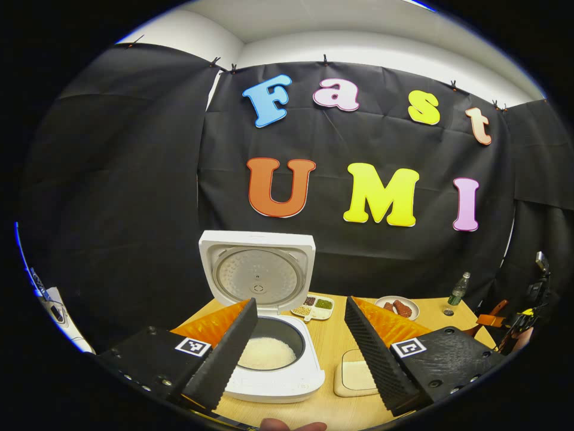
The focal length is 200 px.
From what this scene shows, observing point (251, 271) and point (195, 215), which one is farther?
point (195, 215)

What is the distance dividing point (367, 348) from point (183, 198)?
937mm

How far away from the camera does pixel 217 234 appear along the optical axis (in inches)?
14.60

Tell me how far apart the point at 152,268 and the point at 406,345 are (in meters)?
0.94

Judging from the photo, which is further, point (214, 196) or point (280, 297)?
point (214, 196)

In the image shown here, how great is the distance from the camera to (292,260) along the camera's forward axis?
379mm

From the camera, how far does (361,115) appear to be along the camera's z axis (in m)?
0.73

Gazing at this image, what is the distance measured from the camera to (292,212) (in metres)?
0.87

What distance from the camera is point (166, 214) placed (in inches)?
29.31

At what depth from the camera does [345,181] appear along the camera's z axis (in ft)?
2.63

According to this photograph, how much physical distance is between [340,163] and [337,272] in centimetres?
56.7

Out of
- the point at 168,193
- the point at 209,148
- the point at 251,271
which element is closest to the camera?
the point at 251,271

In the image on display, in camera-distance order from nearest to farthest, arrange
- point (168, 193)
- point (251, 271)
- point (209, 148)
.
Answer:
point (251, 271)
point (168, 193)
point (209, 148)

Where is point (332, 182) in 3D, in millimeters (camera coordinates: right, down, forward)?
(198, -165, 816)

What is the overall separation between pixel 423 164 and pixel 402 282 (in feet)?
2.17

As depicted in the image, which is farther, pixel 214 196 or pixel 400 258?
pixel 214 196

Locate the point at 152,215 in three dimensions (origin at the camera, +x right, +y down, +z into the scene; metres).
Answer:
(-0.589, -0.004, 0.682)

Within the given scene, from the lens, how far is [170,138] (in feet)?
2.27

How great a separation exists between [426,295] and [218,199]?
1225 millimetres

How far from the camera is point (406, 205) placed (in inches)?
28.98

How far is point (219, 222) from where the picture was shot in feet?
3.10

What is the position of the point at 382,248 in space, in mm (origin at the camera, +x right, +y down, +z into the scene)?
(429, 169, 775)

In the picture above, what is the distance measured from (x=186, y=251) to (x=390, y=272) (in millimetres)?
1000
